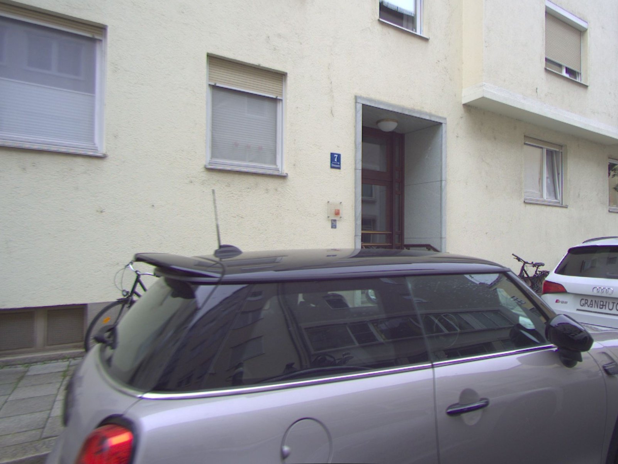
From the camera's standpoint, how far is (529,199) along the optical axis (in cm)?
876

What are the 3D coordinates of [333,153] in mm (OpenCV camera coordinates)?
(417, -1245, 6281)

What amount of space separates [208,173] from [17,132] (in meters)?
2.08

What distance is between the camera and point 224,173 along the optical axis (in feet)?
17.9

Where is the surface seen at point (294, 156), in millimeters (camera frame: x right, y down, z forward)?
(-227, -1121, 5937)

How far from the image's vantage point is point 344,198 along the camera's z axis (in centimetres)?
634

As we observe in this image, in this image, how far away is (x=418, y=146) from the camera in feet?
25.4

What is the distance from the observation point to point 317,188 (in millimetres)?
6143

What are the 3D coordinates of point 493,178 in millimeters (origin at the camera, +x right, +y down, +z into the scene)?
(4089, -1137, 8166)

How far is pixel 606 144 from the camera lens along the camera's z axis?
416 inches

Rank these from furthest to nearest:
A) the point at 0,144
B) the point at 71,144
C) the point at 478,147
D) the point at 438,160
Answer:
the point at 478,147 > the point at 438,160 > the point at 71,144 > the point at 0,144

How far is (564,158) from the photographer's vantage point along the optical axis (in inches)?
375

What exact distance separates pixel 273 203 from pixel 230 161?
0.84m

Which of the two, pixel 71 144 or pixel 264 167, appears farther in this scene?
pixel 264 167

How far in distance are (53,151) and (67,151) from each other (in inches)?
5.4

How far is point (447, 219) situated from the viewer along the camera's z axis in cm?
745

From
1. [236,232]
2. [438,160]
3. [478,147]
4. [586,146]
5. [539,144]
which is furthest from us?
[586,146]

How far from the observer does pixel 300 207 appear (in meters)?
5.98

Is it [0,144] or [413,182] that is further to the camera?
[413,182]

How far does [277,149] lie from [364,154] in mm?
4059

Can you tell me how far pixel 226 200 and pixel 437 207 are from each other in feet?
13.6

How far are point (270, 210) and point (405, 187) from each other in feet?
11.5

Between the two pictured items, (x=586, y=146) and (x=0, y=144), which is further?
(x=586, y=146)
